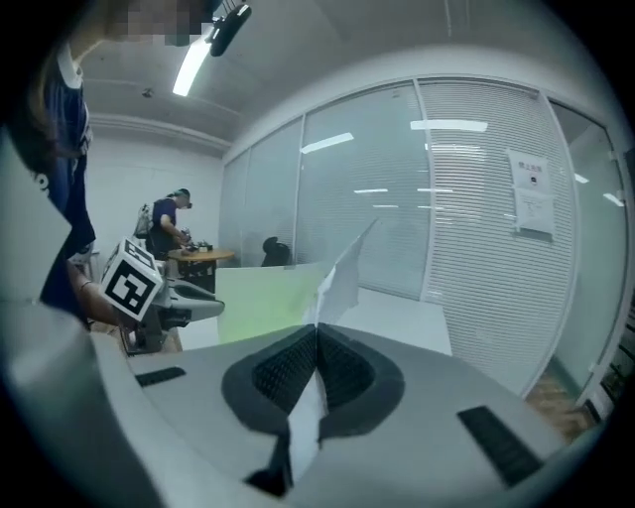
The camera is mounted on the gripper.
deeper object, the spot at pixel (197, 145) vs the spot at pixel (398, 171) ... the spot at pixel (197, 145)
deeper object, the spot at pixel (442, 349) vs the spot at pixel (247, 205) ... the spot at pixel (247, 205)
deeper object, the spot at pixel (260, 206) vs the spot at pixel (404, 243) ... the spot at pixel (260, 206)
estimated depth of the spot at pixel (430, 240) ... 76.2 cm
